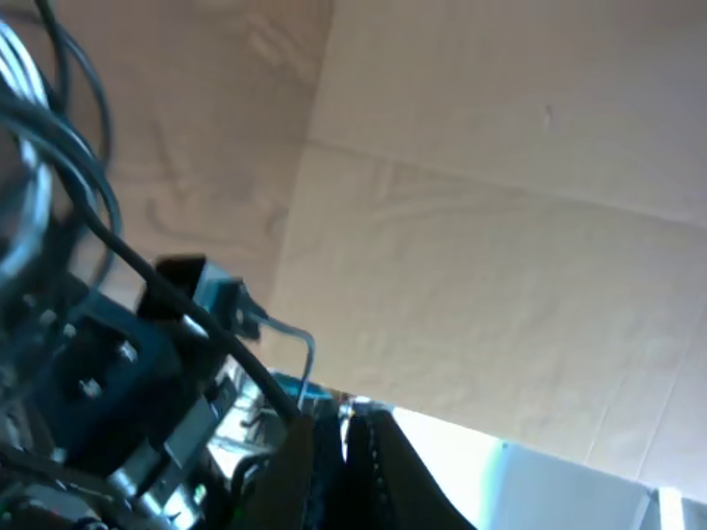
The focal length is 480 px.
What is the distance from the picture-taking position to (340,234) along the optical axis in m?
0.814

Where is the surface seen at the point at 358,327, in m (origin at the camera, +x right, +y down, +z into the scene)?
(0.008, 0.108, 0.829)

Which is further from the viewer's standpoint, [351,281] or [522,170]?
[351,281]

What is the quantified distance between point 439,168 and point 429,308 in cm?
22.8

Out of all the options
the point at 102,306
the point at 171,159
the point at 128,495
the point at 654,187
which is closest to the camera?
the point at 128,495

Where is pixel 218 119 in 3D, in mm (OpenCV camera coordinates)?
(-145, -156, 511)

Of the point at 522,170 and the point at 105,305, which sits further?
the point at 522,170

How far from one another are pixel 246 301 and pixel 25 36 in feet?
0.656

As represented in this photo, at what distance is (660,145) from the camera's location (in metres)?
0.701

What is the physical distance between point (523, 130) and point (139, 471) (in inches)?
28.33

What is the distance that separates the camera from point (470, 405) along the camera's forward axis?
803mm

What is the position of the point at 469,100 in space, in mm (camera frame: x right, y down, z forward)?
(180, -256, 749)

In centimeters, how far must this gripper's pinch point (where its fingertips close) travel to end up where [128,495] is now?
10.9

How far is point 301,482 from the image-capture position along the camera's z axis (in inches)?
2.61

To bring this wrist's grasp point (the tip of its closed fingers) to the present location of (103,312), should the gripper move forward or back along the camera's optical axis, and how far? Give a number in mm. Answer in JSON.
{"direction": "forward", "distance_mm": 97}

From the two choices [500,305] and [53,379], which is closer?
[53,379]

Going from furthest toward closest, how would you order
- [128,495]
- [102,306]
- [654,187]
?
1. [654,187]
2. [102,306]
3. [128,495]

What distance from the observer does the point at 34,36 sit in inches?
10.81

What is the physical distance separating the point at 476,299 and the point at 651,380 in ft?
0.938

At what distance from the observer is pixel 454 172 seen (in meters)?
0.764

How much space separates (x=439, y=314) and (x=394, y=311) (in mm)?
76

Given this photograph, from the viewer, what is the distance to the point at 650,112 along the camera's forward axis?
701 mm

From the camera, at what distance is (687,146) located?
69.4cm

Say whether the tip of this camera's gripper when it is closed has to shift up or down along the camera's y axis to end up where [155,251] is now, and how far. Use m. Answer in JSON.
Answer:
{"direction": "up", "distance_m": 0.048}

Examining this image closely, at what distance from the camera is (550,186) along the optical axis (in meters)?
0.738

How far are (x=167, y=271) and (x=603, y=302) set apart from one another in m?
0.683

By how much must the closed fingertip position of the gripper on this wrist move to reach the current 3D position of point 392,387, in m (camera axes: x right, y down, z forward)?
(0.071, 0.179, 0.735)
